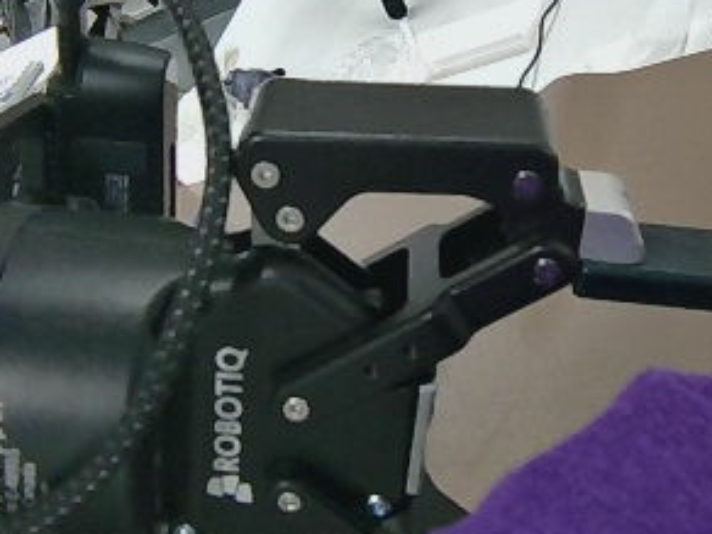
Compute the depth of point <76, 510> in camera coordinates. [meters]
Answer: 0.216 m
Compute the depth of point <118, 179> in camera coordinates. [meters]
Answer: 0.289 m
Compute the depth of point <647, 45> in camera coordinates. [meters]
Answer: 0.988 m
Compute the depth of point <681, 23> in camera coordinates. [meters]
Answer: 0.972 m
Compute the depth of point <74, 298> in camera coordinates. [meters]
Answer: 0.218 m
Compute the depth of point <540, 69> in camera coordinates. [meters]
Answer: 1.082 m
